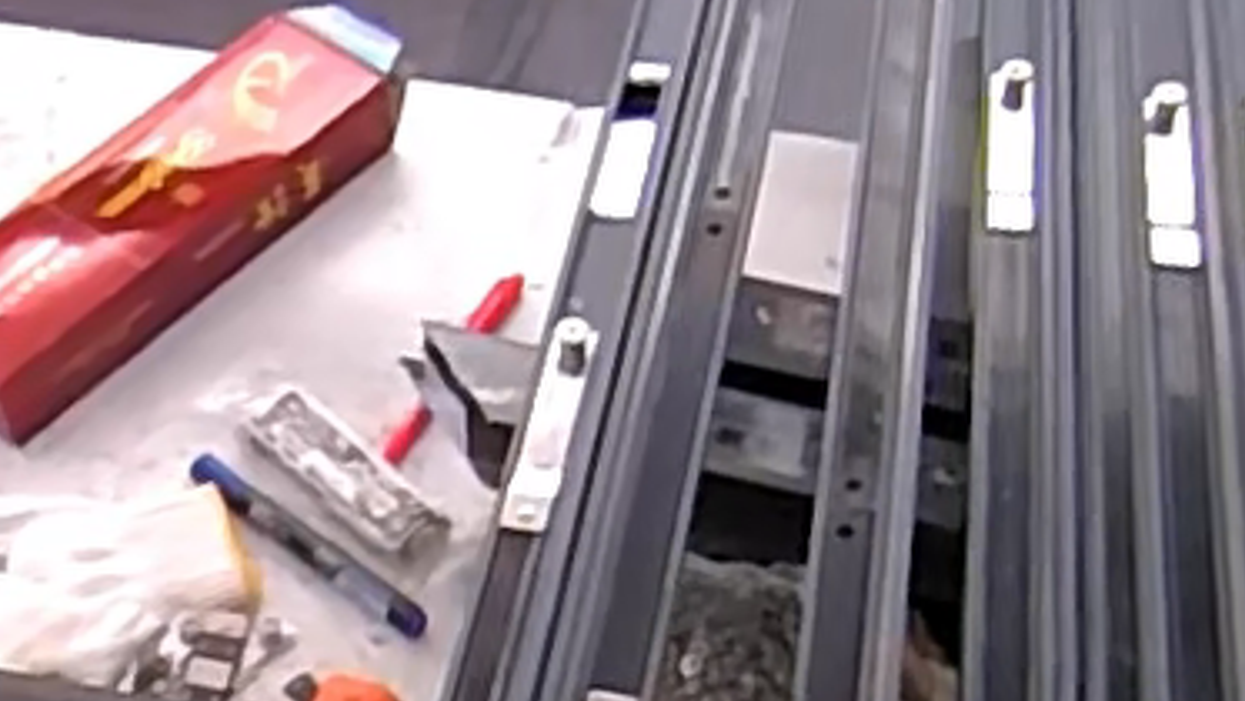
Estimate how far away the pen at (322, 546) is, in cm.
91.4
